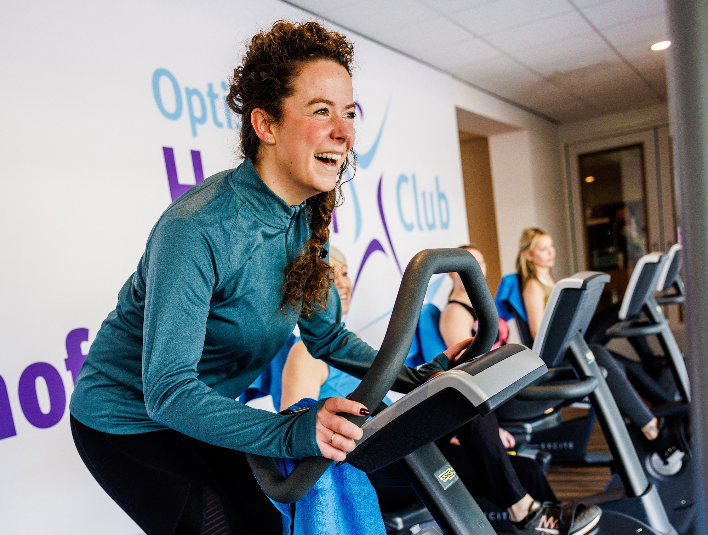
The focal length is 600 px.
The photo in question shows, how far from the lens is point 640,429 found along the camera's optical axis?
2.81 metres

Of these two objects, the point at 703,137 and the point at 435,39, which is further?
the point at 435,39

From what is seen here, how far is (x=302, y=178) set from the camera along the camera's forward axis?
1153 mm

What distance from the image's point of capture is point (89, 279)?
7.80ft

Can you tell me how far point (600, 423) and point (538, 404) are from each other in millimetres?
562

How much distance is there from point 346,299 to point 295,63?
1.87 m

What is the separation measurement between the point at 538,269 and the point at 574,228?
4255 millimetres

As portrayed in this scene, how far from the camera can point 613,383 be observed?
9.25 ft

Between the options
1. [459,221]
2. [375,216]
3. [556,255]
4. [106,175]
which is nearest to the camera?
[106,175]

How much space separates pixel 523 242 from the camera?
13.4ft

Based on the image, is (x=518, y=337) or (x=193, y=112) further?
(x=518, y=337)

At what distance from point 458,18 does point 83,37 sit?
244cm

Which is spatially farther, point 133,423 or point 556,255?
point 556,255

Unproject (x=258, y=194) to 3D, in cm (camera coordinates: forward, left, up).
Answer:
(114, 18, 14)

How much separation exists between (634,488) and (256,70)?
193cm

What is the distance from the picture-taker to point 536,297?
369cm

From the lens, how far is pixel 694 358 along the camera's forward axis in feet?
1.51

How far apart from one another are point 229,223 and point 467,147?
697cm

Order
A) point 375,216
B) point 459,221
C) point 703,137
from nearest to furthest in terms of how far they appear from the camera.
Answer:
point 703,137 < point 375,216 < point 459,221

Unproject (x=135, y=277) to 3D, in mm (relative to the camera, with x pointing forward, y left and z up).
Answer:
(1154, 419, -20)

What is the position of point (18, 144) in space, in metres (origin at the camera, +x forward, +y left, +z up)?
(2.17, 1.21, 0.44)

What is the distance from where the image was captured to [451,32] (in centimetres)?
418

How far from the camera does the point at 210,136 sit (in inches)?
117
